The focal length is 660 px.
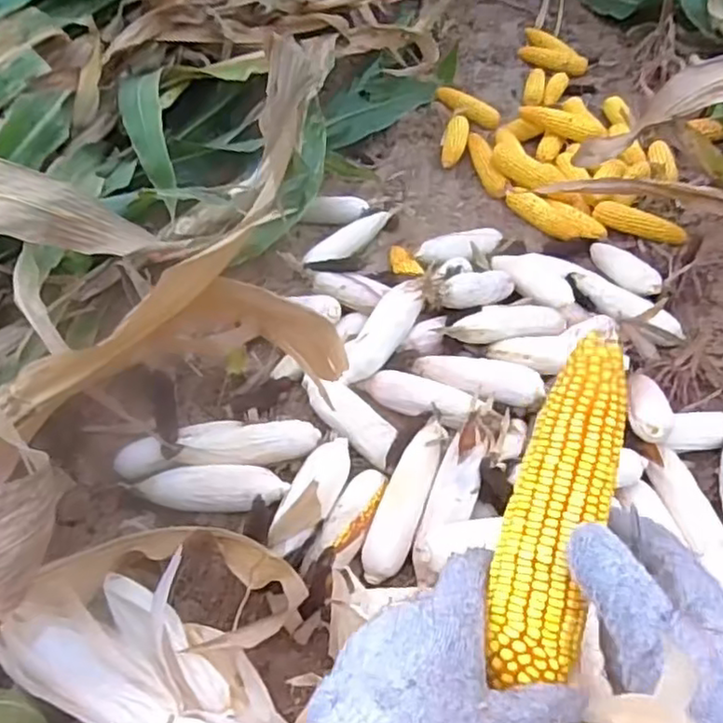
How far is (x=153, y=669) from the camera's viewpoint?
67.3 cm

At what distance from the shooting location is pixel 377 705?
0.942 feet

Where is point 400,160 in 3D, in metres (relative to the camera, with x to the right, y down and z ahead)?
(0.089, -0.462, 1.523)

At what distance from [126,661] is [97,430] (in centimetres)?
37.3

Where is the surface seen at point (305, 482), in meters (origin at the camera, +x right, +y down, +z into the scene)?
(-0.075, 0.161, 0.881)

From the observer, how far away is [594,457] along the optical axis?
1.116 ft

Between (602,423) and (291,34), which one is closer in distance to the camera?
(602,423)

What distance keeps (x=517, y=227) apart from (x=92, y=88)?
2.812ft

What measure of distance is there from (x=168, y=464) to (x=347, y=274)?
0.421m

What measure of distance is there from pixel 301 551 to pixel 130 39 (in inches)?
40.26

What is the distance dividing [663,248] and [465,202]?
415mm

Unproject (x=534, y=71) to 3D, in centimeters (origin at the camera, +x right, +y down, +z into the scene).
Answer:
(47.6, -79.9, 182.1)

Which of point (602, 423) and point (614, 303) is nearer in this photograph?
point (602, 423)

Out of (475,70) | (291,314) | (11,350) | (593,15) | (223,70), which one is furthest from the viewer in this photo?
(593,15)

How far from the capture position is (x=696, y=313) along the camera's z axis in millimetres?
1202

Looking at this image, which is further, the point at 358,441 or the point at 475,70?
the point at 475,70

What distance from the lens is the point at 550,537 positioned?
33.4 centimetres

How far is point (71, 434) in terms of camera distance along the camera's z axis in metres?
0.978

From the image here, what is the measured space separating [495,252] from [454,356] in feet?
1.121

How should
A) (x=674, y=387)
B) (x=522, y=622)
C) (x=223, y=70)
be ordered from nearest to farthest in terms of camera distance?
(x=522, y=622) → (x=674, y=387) → (x=223, y=70)

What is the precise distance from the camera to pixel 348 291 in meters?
1.092

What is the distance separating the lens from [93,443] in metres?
0.946

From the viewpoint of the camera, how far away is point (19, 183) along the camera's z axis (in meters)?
0.737
